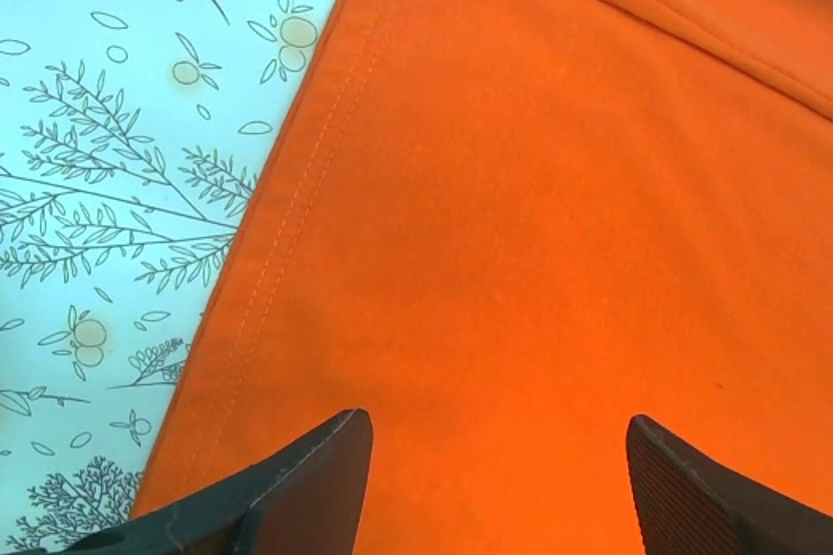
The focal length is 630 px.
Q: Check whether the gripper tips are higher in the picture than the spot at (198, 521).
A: Yes
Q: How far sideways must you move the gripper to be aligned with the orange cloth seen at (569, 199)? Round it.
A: Right 3 cm
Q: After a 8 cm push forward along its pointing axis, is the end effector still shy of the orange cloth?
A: Yes
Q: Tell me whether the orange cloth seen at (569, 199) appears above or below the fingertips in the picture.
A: Above
